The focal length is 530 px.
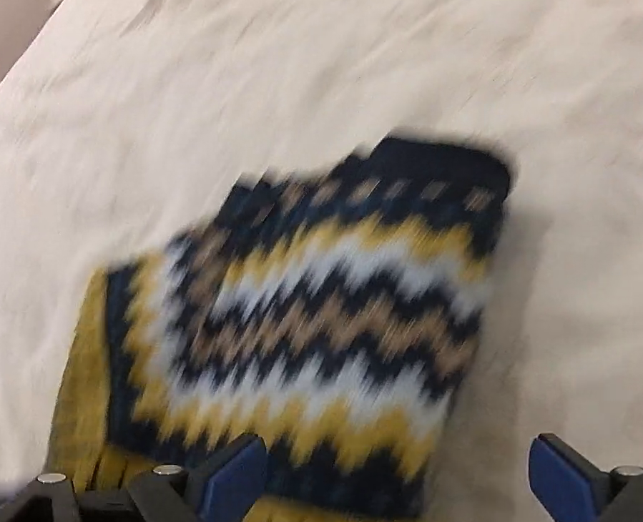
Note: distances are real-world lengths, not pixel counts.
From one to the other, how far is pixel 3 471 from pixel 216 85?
1.089 feet

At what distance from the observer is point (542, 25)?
0.896ft

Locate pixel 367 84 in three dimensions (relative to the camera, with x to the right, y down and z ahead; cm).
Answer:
(2.6, -10.9, 31.4)

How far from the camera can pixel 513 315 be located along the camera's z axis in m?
0.195

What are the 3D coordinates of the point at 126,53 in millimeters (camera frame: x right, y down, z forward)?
(-233, -245, 562)

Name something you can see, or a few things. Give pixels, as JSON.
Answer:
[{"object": "sweater", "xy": [320, 317]}]

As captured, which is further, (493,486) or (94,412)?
(94,412)

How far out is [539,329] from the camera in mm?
186

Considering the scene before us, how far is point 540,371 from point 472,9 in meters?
0.247

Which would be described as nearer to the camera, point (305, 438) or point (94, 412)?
point (305, 438)

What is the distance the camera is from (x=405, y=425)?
0.179m

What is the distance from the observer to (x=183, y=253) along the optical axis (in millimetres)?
287

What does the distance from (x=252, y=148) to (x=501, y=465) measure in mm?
244

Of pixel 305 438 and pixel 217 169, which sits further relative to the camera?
pixel 217 169

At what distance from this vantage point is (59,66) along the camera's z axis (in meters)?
0.669

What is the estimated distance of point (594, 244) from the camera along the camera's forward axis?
0.193 m

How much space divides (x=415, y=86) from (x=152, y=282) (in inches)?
7.17

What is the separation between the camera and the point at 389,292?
20.7cm
